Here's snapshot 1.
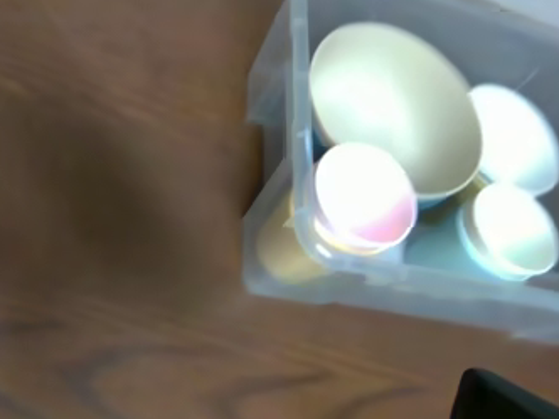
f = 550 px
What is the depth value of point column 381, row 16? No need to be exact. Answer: approx. 52cm
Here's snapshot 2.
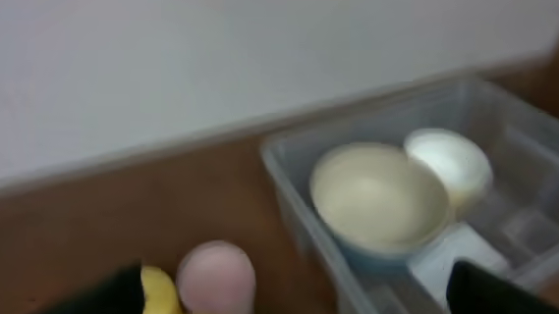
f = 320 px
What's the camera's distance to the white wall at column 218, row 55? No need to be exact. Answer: approx. 54cm
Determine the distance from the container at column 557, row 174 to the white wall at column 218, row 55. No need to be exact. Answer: approx. 53cm
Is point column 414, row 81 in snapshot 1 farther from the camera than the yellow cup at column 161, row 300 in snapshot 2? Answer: yes
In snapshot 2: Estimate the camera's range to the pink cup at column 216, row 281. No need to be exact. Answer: approx. 34cm
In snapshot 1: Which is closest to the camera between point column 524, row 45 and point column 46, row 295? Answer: point column 46, row 295
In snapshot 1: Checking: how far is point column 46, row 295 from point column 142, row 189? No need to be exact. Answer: approx. 12cm
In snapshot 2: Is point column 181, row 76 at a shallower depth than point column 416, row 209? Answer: no
